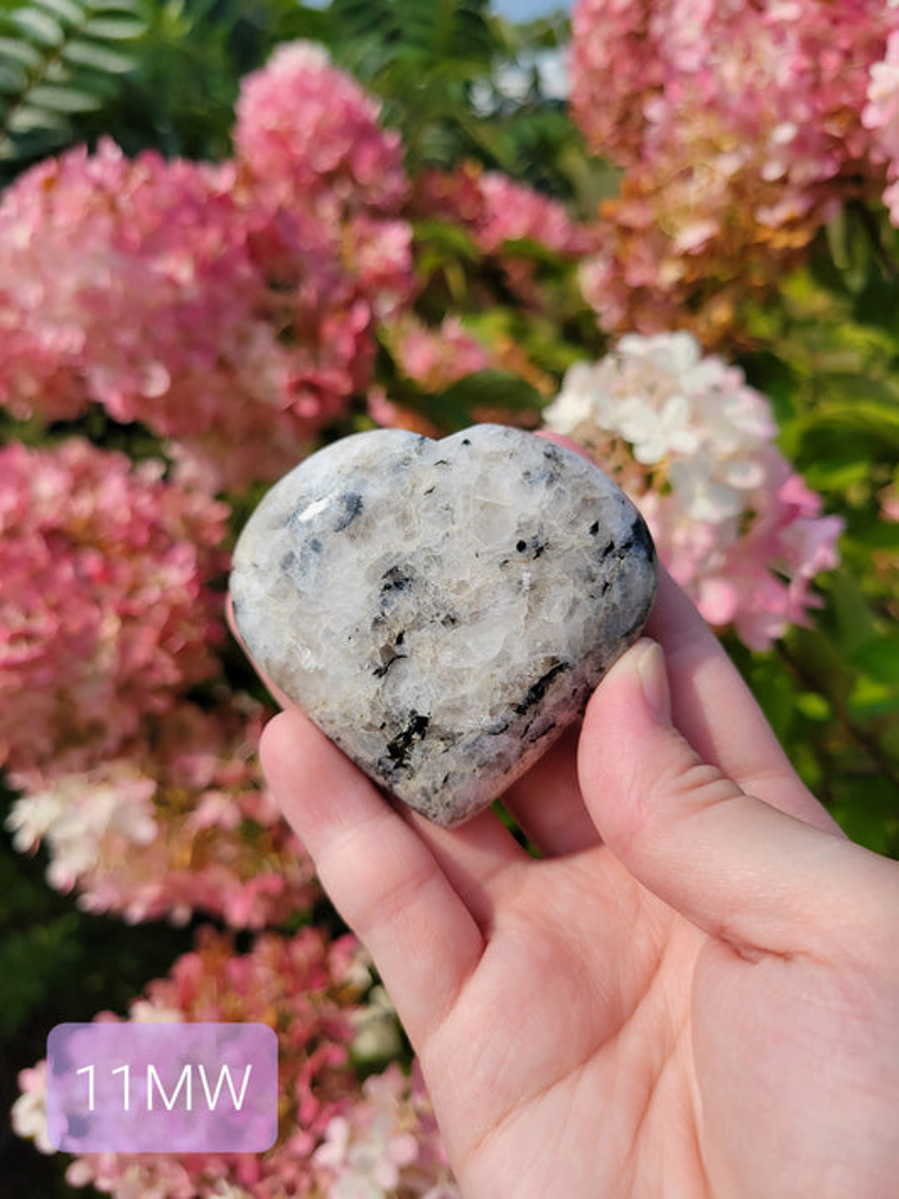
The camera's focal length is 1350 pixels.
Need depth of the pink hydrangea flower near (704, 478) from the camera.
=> Roughly 36.1 centimetres from the viewpoint.
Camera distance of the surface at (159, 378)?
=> 38.8 centimetres.
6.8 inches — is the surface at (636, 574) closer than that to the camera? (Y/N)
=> N.
